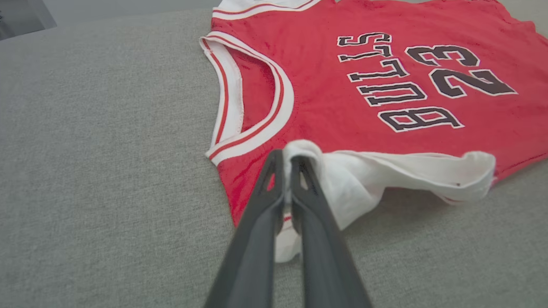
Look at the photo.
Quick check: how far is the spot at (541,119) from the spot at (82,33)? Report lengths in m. 0.521 m
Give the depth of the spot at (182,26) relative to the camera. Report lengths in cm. 32.2 cm
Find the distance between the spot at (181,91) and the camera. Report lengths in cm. 24.2 cm
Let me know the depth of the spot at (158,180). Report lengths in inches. 7.5 in
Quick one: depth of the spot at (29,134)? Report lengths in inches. 8.4 in
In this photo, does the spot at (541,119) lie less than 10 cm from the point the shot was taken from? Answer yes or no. No
